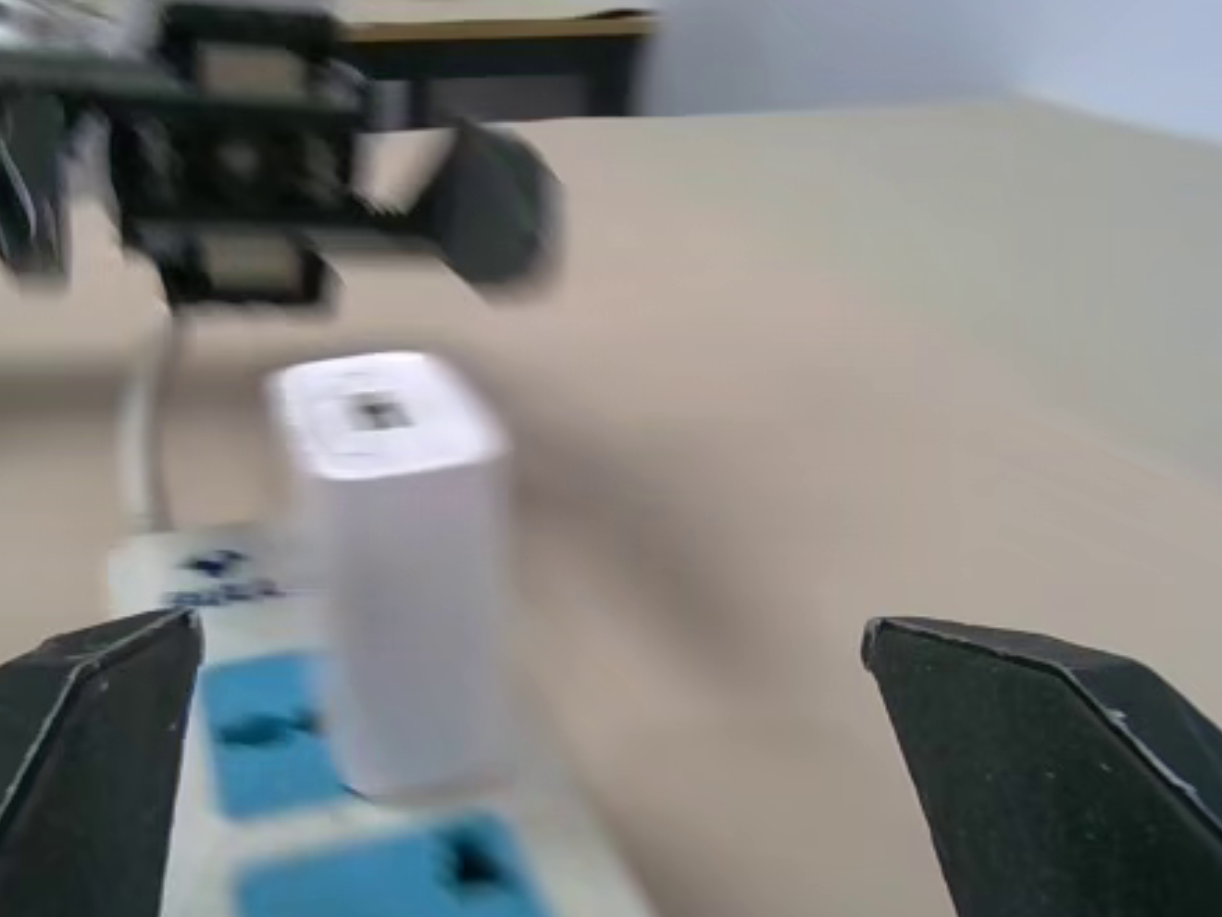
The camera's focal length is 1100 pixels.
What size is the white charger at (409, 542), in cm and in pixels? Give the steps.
Actual span ≈ 6.4 cm
Opposite edges: (376, 354), (453, 786)
Span in pixels = √((453 - 376)² + (786 - 354)²) = 439 px
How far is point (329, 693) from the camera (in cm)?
15.0
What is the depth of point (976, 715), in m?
0.085
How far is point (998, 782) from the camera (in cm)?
8.2
